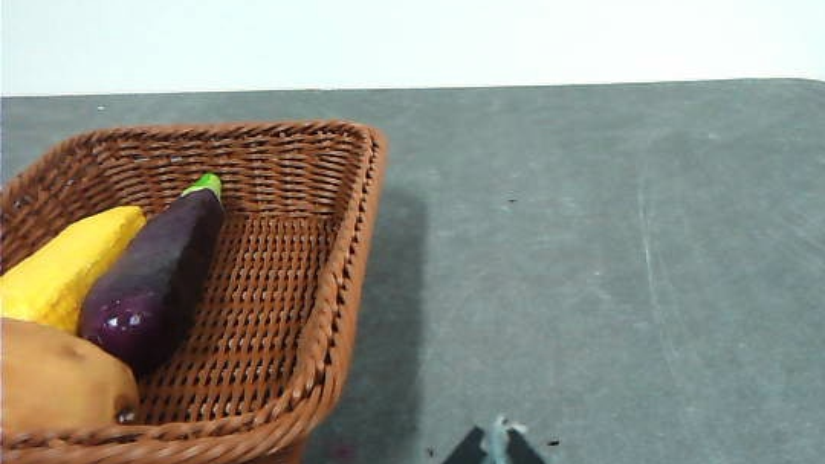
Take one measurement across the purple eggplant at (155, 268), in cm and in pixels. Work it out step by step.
Real size ≈ 3.9 cm
Endpoints: (127, 249), (198, 299)
Apparent size = √((198 − 127)² + (299 − 249)²) = 87 px
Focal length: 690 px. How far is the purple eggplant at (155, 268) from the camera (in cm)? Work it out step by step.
Depth = focal length × real size / apparent size = 690 × 3.9 / 87 = 30.9 cm
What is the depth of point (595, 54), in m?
0.690
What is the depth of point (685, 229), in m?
0.454
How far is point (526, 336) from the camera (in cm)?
35.7
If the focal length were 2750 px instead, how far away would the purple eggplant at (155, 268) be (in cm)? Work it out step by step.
Depth = focal length × real size / apparent size = 2750 × 3.9 / 87 = 123.3 cm
